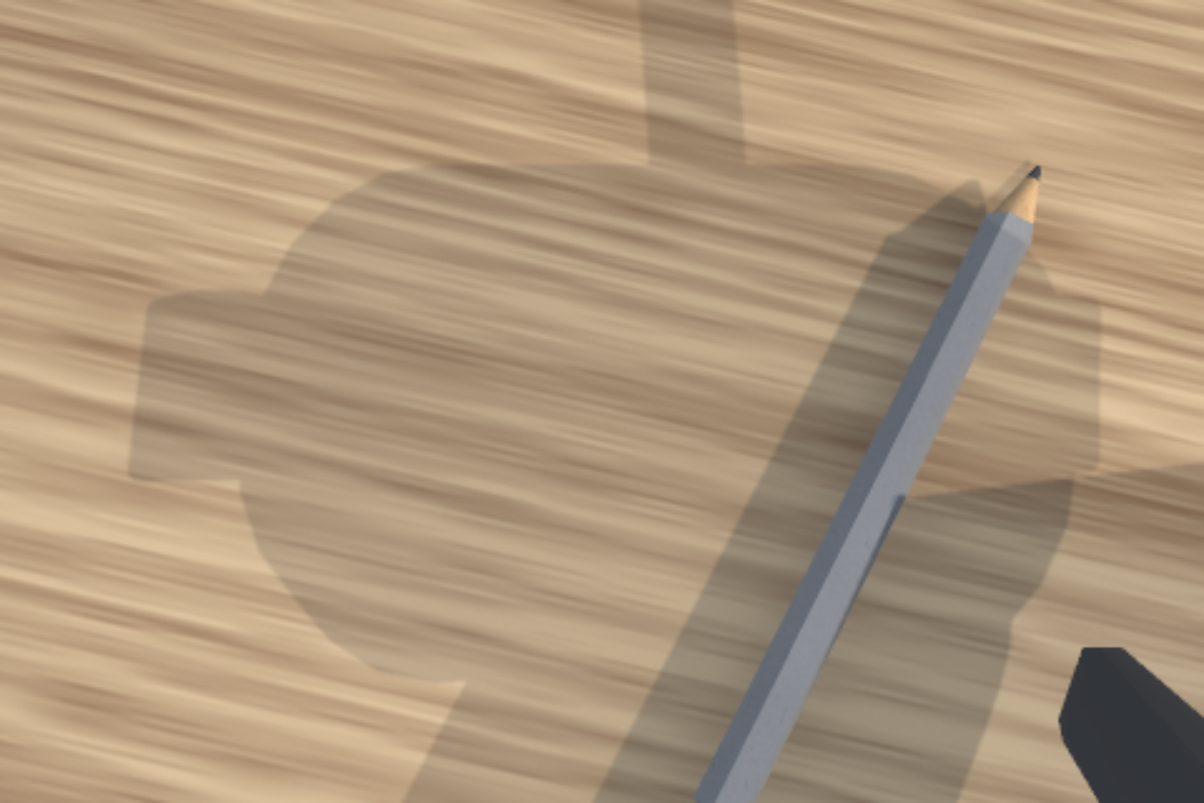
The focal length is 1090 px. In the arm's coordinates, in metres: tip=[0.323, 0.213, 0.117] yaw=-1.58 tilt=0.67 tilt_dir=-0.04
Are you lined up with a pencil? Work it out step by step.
Pencil: pixel (846, 553)
Where the gripper would land if lowered straight down: (461, 656)
Error right in the image ≈ 0.059 m
Error up in the image ≈ 0.016 m
Image right, in the arm's axes = (cos(yaw), sin(yaw)) = (cos(-1.58), sin(-1.58)) = (-0.009, -1.000)
Image up, in the arm's axes = (-sin(yaw), cos(yaw)) = (1.000, -0.009)
Move = error right × image right + error up × image up = 0.059 × (-0.009, -1.000) + 0.016 × (1.000, -0.009) = (0.015, -0.059) m
Target = tip + move = (0.323, 0.213) + (0.015, -0.059) = (0.338, 0.154) m
Length of the move = √(0.015² + (-0.059)²) = 0.061 m
Lined up (within 0.02 m)? 0.061 ≥ 0.02, so no
